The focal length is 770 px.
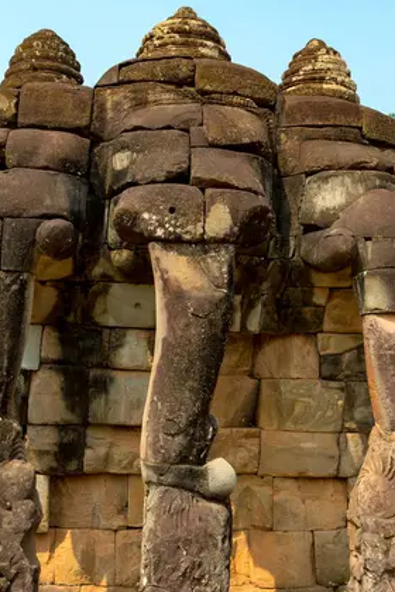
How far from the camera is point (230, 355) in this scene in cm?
622

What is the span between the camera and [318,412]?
20.3 ft

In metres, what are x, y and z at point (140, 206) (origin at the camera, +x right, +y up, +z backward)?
(-0.36, 0.56, -4.82)

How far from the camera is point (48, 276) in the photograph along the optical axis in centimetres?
565

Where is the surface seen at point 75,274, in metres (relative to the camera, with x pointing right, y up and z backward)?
(-0.92, 0.16, -5.76)

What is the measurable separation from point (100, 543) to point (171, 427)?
1893mm

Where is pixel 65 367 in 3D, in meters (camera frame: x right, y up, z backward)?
(-1.03, -0.56, -5.95)

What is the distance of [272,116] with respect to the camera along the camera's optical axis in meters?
5.90

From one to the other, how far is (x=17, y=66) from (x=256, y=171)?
2.67 metres

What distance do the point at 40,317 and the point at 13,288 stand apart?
1030 mm

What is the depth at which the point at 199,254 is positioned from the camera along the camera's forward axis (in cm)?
482

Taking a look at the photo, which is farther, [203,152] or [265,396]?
[265,396]

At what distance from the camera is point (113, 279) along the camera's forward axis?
19.2 ft

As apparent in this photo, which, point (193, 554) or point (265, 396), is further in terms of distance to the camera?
point (265, 396)

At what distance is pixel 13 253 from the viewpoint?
4.89m

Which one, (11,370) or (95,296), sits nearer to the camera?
(11,370)

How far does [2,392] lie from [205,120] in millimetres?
2271

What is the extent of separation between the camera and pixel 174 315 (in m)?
4.75

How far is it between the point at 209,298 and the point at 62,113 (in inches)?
72.8

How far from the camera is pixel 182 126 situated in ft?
17.2

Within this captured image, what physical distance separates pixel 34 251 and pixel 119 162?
853mm
